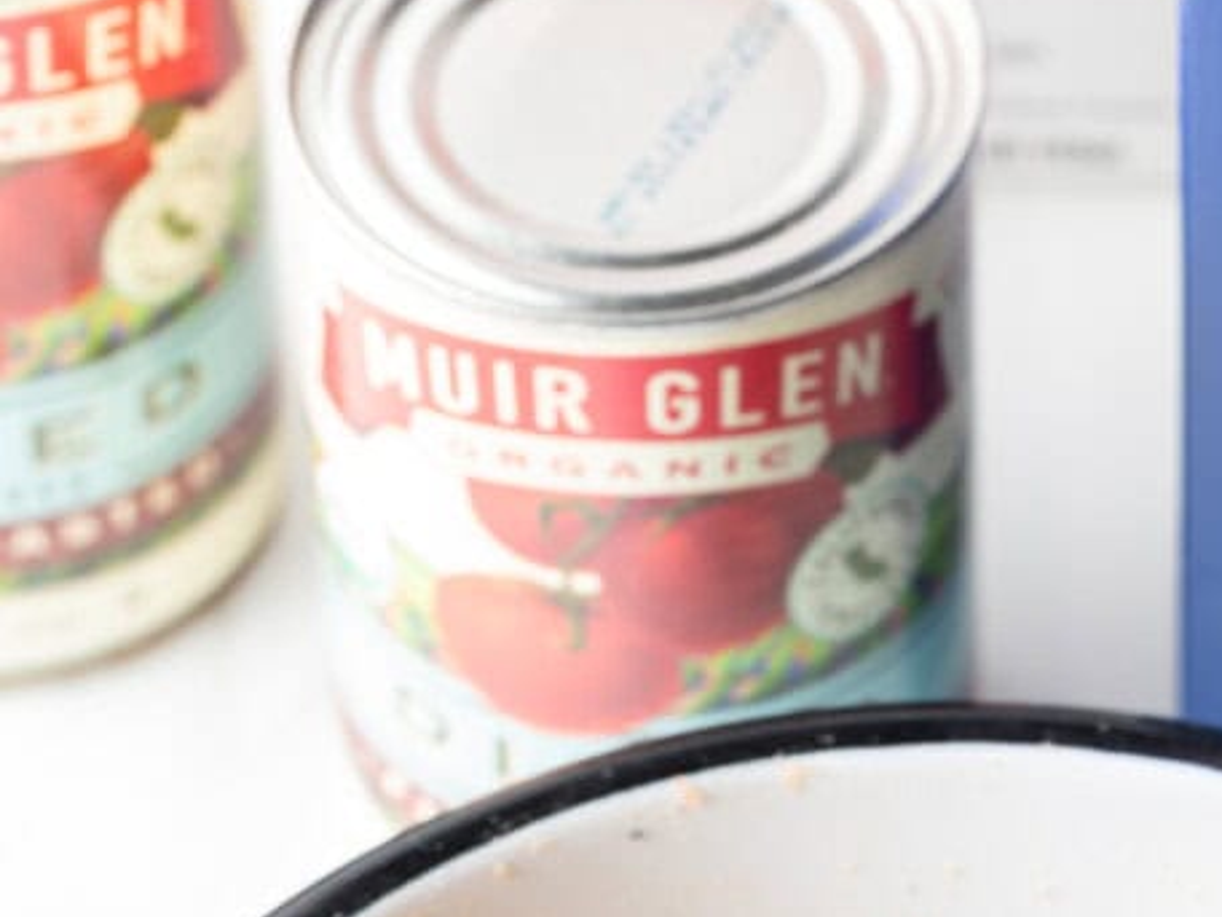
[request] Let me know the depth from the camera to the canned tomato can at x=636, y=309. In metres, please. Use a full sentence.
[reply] In camera coordinates, the canned tomato can at x=636, y=309 has a depth of 0.648 m.
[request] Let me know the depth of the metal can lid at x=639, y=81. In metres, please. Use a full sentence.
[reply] In camera coordinates, the metal can lid at x=639, y=81 has a depth of 0.675 m.
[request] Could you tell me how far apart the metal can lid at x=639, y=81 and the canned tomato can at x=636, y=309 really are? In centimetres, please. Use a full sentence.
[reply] The segment joining the metal can lid at x=639, y=81 and the canned tomato can at x=636, y=309 has a length of 4.0 cm.
